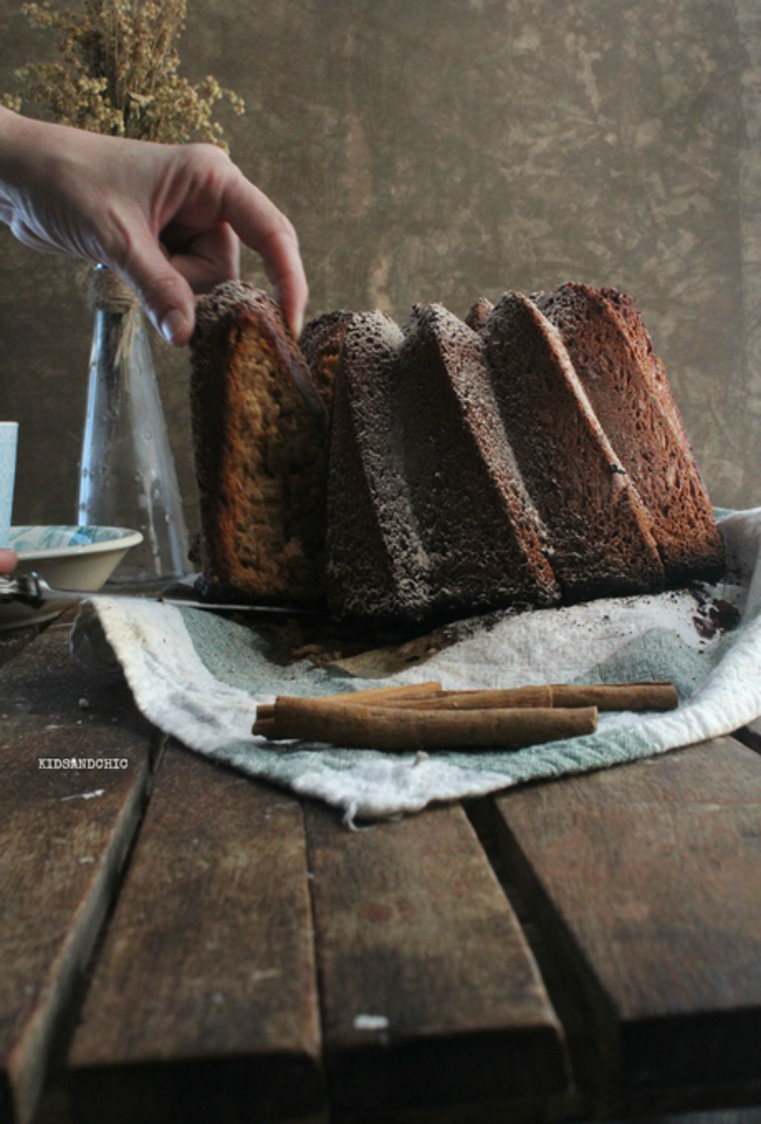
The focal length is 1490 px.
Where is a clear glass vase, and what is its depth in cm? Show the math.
Position in the image: (128, 442)
Endpoints: (101, 266), (148, 587)
Size in the image = sqrt((148 - 101)^2 + (587 - 266)^2) = 324 px
True size: about 18.0 cm
Depth = focal length * true size / size in the image = 1490 * 18.0 / 324 = 82.8 cm
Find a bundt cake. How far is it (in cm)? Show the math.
Position in the image: (440, 457)
Endpoints: (197, 442), (698, 476)
Size in the image = sqrt((698 - 197)^2 + (476 - 442)^2) = 502 px
True size: about 20.2 cm
Depth = focal length * true size / size in the image = 1490 * 20.2 / 502 = 60.0 cm
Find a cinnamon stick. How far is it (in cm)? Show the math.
Position in the image: (427, 726)
Endpoints: (275, 719), (596, 726)
Size in the image = sqrt((596 - 275)^2 + (726 - 719)^2) = 321 px
True size: about 10.2 cm
Depth = focal length * true size / size in the image = 1490 * 10.2 / 321 = 47.3 cm
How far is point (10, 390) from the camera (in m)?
1.061
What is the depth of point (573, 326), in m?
0.610
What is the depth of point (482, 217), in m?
1.121
